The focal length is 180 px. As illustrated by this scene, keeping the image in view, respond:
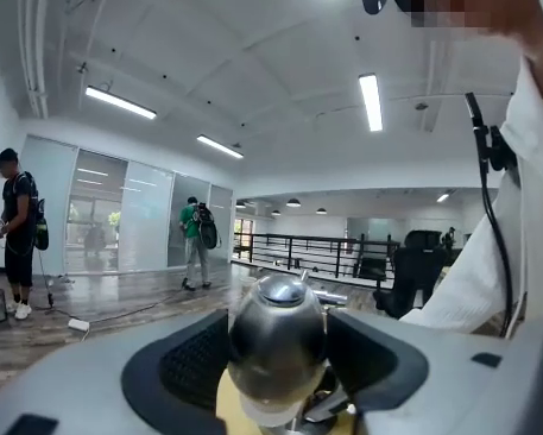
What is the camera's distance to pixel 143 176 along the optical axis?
362.4 centimetres

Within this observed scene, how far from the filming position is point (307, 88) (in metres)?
3.054

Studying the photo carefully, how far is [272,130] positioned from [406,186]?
11.225 feet

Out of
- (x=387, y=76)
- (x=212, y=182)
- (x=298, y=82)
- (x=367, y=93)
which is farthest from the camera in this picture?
(x=212, y=182)

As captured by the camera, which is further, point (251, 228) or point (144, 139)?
point (251, 228)

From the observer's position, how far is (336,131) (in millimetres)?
4131

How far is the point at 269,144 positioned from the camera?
5280mm

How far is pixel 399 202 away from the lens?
5678 millimetres

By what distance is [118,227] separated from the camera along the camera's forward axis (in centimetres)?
317.3

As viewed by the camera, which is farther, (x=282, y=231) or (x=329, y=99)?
(x=282, y=231)

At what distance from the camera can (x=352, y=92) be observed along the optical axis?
2908mm

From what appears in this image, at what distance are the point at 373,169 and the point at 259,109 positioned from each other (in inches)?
116.68

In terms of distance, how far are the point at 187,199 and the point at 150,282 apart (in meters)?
2.320

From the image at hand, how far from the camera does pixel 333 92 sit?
3.024 meters

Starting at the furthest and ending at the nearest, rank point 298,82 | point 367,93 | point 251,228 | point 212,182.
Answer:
point 251,228 > point 212,182 > point 298,82 > point 367,93

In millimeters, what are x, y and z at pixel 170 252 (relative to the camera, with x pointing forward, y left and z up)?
(4079, 2506, -864)

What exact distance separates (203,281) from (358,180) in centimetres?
393.6

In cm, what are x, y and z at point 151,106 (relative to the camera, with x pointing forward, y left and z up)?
(332.6, 277.7, 257.1)

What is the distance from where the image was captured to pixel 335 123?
3.988 metres

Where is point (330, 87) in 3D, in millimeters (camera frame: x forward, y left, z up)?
(2903, -1124, 2506)

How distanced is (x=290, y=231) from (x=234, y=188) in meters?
2.650

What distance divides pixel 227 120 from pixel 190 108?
1.021 m

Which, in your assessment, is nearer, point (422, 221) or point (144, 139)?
point (144, 139)
